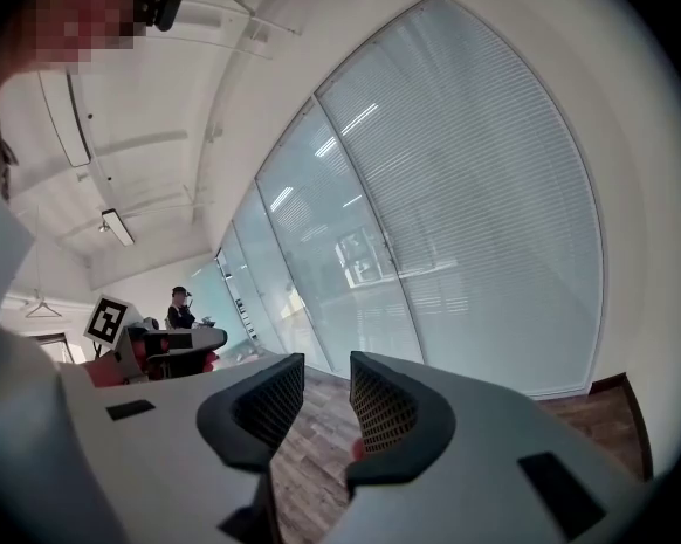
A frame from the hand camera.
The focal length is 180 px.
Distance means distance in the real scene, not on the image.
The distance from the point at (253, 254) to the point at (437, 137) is 2.43 meters.
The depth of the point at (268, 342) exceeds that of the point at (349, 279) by 1.74 meters.
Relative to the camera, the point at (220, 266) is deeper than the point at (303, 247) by 2.44 meters.
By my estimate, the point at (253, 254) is 2.34 meters from the camera.
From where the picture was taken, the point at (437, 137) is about 0.70 meters away.
